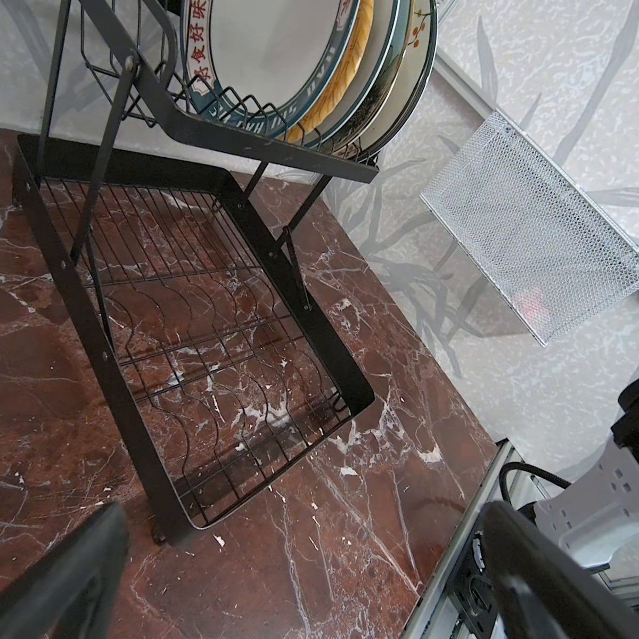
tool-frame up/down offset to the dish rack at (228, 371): 167 mm down
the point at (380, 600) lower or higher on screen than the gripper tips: lower
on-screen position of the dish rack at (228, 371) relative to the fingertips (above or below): above
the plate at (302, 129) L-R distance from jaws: 2 mm left
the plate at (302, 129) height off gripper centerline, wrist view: 84 mm up
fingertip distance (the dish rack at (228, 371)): 361 mm
